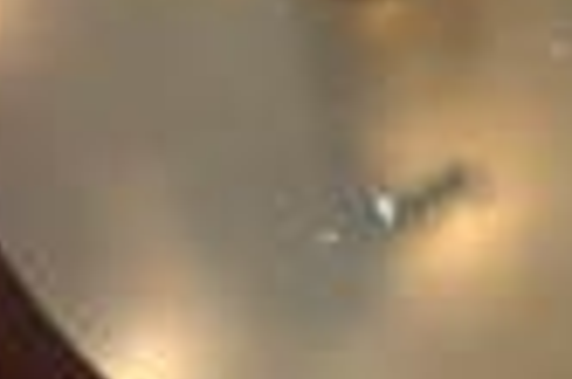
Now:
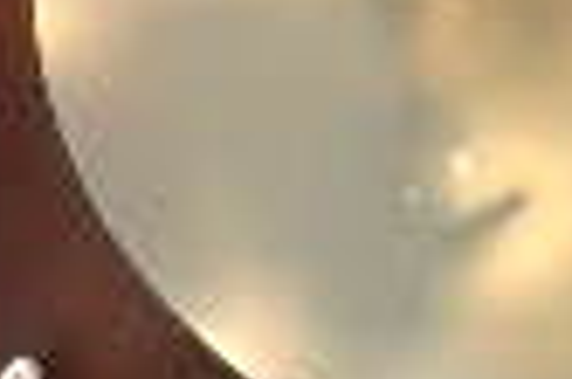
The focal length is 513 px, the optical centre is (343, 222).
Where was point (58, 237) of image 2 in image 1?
out of view
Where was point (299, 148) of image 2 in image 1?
[213, 179]
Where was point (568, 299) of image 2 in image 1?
[497, 338]
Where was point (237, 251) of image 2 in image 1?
[148, 289]
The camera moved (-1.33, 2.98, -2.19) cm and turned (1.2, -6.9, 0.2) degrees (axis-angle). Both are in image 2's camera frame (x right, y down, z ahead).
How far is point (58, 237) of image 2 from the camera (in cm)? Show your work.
Match in image 1: out of view, so can't triangulate
Depth by eye ≈ 123.8 cm
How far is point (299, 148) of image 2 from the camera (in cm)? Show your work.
Match in image 1: (213, 179)
Lens distortion: small
Corrected for the turn = (213, 179) rotated by (-1.2, 6.9, -0.2) degrees = (277, 191)
Shift in y = 191 − 148 = 43 px
Pixels from centre = 191 − 222 = -31 px
Depth = (focal length × move down − pixels from centre × move ahead) / shift = (513 × 2.98 − (-31) × (-2.19)) / 43 = (1528.74 − 67.89) / 43 = 1460.85 / 43 = 34.0 cm
